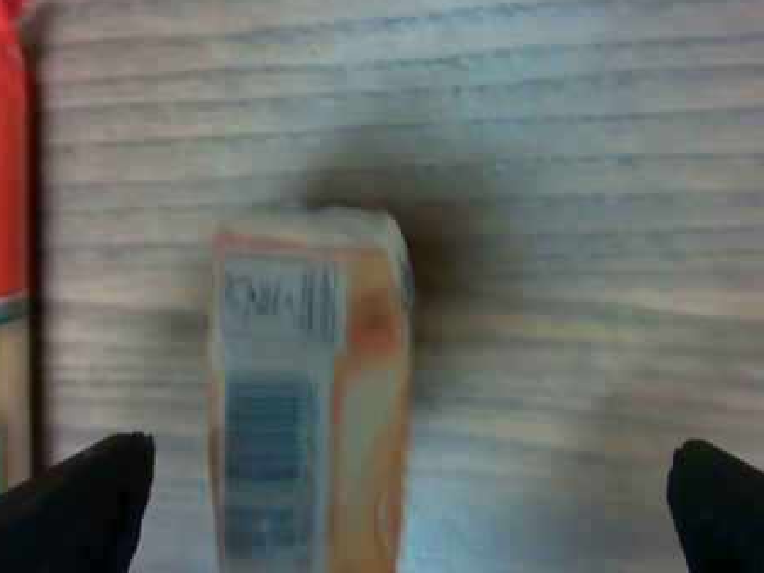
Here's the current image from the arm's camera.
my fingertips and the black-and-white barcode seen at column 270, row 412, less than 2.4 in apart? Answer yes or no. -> Yes
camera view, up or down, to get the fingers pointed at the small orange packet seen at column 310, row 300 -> Up in the wrist-cam view.
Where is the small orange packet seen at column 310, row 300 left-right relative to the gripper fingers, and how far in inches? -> Should be 0.5 in to the left.
